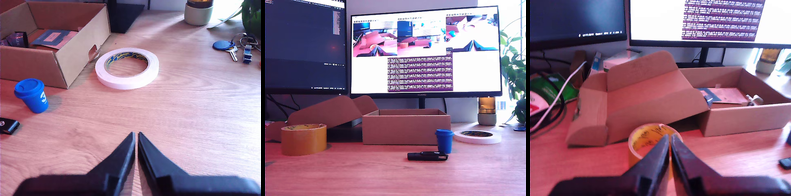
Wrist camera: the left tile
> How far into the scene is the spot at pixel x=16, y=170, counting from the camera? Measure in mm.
About 208 millimeters.
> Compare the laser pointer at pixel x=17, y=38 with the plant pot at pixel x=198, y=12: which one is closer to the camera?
The laser pointer.
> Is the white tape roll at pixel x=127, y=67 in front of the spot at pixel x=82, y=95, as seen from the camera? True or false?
False.
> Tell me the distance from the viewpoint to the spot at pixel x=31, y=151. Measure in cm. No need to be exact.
About 22 centimeters.
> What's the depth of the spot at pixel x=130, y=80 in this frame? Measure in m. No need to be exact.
About 0.29 meters.
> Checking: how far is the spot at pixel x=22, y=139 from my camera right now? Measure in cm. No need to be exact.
About 24 centimeters.
